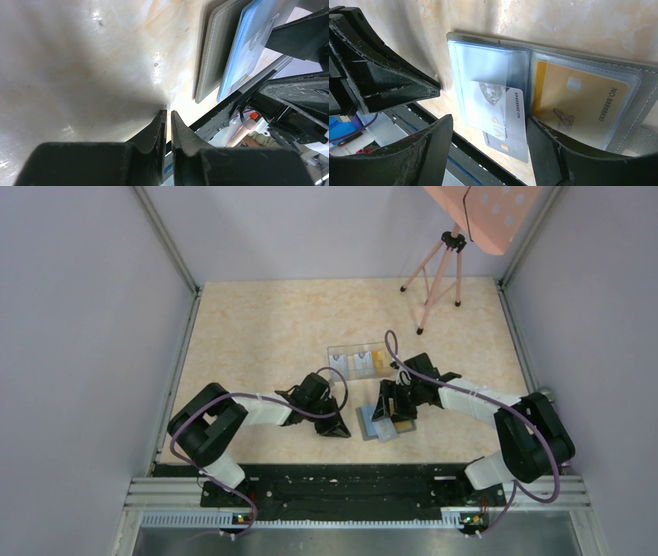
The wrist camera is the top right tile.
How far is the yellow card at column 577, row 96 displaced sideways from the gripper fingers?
Right by 6.4 centimeters

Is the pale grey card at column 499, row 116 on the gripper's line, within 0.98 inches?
Yes

